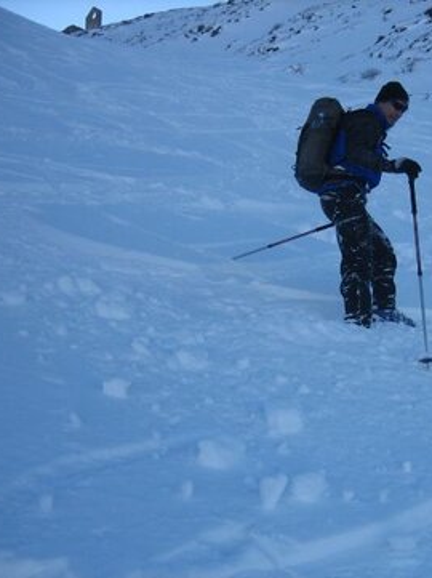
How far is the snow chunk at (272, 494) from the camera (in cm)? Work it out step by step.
Endpoints: (282, 473), (263, 509)
Physical span ≈ 17.8 cm
Apparent span = √((282 - 263)² + (509 - 473)²) = 41 px
Focal length ≈ 630 px
Depth = focal length × physical span / apparent span = 630 × 17.8 / 41 = 273.5 cm
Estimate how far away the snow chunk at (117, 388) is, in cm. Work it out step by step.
Endpoints: (102, 387), (129, 387)
Physical span ≈ 14.0 cm
Apparent span = 129 - 102 = 27 px
Depth = focal length × physical span / apparent span = 630 × 14.0 / 27 = 326.7 cm
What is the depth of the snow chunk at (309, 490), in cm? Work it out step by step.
Endpoints: (290, 488), (327, 488)
Physical span ≈ 16.1 cm
Apparent span = 327 - 290 = 37 px
Depth = focal length × physical span / apparent span = 630 × 16.1 / 37 = 274.1 cm
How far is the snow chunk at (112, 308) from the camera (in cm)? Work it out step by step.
Endpoints: (94, 308), (130, 313)
Physical span ≈ 23.2 cm
Apparent span = √((130 - 94)² + (313 - 308)²) = 36 px
Depth = focal length × physical span / apparent span = 630 × 23.2 / 36 = 406.0 cm
